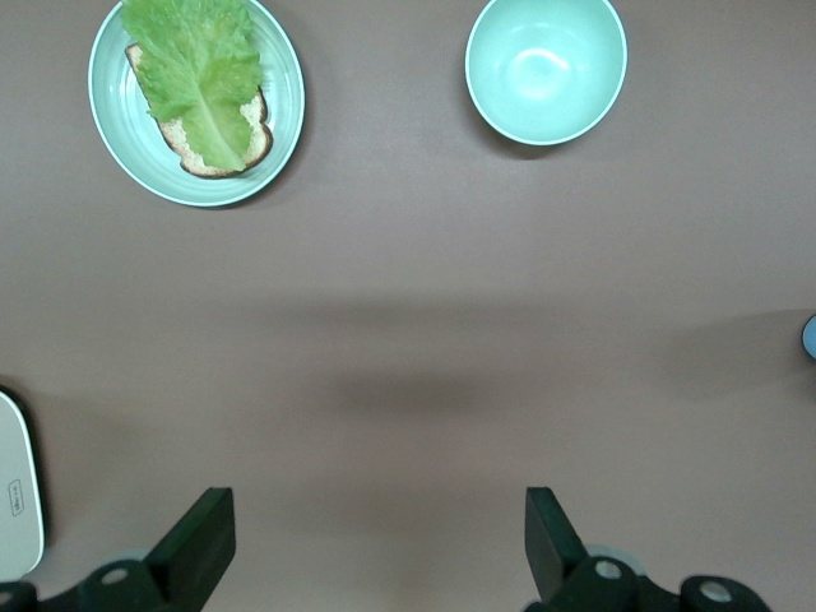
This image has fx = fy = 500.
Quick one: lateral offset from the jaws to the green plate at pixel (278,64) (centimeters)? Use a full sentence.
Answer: Relative to the jaws, the side-to-side position of the green plate at pixel (278,64) is 11.5 centimeters to the left.
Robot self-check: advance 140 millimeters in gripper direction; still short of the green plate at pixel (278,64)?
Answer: yes
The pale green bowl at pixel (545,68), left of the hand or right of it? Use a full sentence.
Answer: To center on the pale green bowl at pixel (545,68), the arm must translate right.
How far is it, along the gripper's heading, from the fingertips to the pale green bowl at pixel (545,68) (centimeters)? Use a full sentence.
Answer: The axial distance from the jaws to the pale green bowl at pixel (545,68) is 30.9 centimeters.
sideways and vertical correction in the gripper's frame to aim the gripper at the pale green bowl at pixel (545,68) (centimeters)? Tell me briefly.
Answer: Shift 13.1 centimeters to the right and 25.9 centimeters up.
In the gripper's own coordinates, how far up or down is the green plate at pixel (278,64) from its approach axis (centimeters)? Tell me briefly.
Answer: Move the gripper 26.6 centimeters up.
